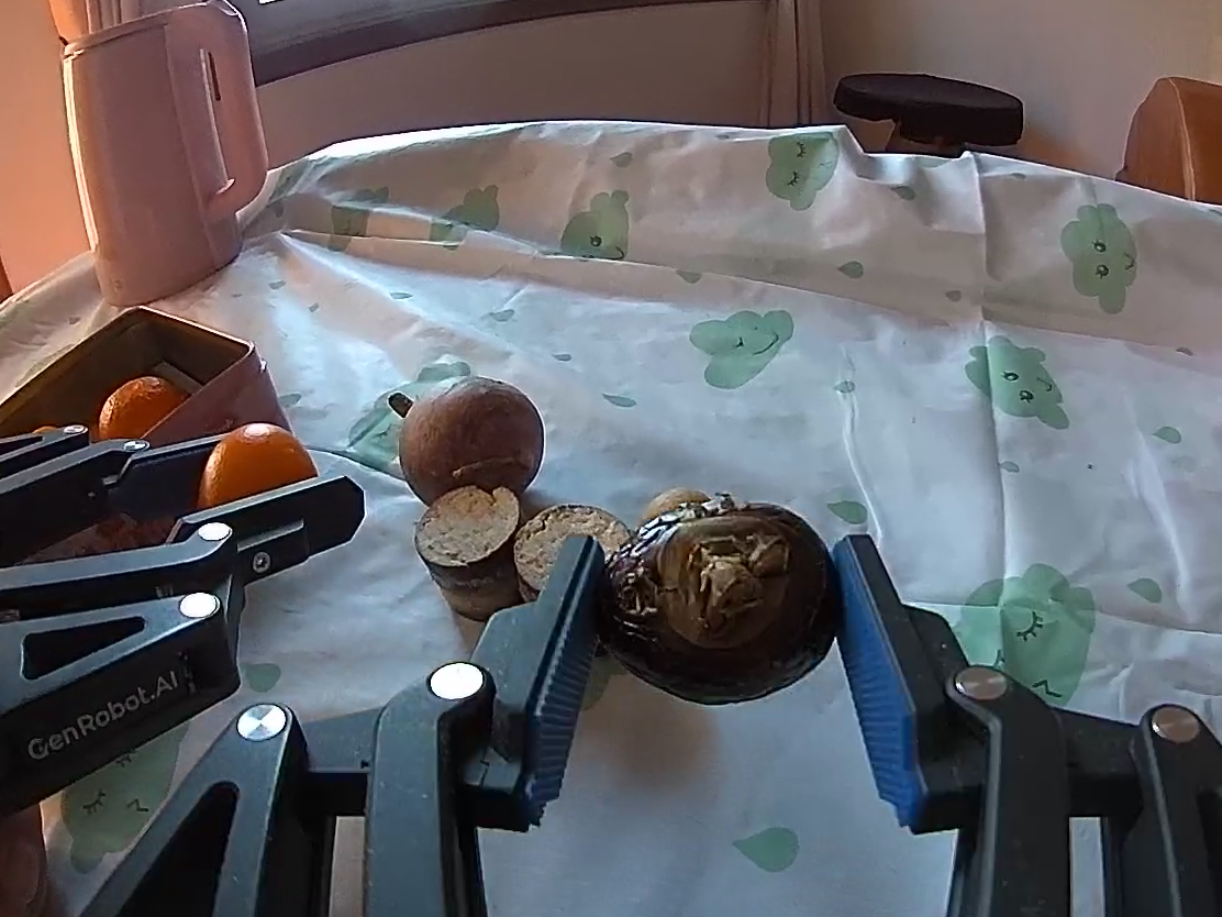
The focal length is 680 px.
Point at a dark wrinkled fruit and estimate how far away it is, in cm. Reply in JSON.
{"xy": [719, 600], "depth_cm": 10.0}
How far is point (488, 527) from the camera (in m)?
0.17
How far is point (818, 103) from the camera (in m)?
2.26
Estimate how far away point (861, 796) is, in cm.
13.4
